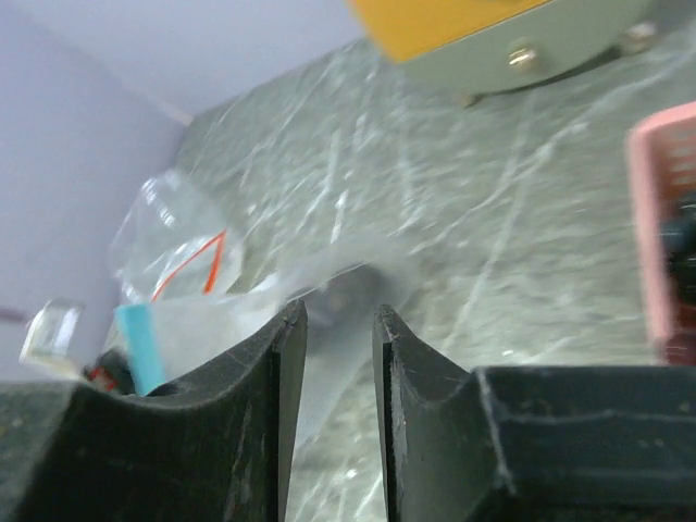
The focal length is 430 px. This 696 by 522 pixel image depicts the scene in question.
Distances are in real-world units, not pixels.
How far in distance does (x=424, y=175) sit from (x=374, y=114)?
14.0 centimetres

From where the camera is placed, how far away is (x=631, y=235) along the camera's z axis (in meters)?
0.309

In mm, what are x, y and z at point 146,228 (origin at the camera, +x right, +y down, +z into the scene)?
(-310, -43, 628)

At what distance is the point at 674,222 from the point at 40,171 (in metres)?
0.884

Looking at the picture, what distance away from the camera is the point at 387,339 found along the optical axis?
105 millimetres

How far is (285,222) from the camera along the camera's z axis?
1.864 feet

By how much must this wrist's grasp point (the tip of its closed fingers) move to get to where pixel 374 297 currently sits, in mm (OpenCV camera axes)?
(21, 21, 258)

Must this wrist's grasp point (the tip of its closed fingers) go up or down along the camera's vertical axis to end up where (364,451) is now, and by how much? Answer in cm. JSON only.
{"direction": "down", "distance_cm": 15.2}

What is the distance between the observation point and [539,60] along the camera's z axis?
14.30 inches

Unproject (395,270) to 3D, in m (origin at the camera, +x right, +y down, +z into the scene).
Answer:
(0.038, 0.012, 0.418)

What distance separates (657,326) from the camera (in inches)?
8.23

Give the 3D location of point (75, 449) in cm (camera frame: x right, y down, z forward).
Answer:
(-2.1, 1.5, 3.2)

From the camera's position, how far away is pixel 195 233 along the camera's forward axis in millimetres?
592

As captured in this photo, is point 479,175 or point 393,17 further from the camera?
point 479,175

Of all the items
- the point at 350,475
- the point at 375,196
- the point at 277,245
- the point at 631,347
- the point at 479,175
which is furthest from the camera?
the point at 277,245

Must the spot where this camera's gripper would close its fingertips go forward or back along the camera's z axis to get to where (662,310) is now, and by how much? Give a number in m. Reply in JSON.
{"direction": "forward", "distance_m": 0.062}

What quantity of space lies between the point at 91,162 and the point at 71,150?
0.037m

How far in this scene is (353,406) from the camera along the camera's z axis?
395mm

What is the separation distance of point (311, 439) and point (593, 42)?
424 millimetres

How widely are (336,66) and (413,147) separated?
0.252m

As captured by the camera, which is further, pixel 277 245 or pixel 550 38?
pixel 277 245

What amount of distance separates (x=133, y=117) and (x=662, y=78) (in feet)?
2.884

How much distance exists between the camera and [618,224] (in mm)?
318

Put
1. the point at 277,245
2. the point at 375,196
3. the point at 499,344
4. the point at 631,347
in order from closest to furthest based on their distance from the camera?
the point at 631,347 < the point at 499,344 < the point at 375,196 < the point at 277,245

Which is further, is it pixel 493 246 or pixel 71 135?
pixel 71 135

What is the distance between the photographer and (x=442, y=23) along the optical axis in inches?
13.77

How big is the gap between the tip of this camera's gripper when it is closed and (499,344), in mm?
226
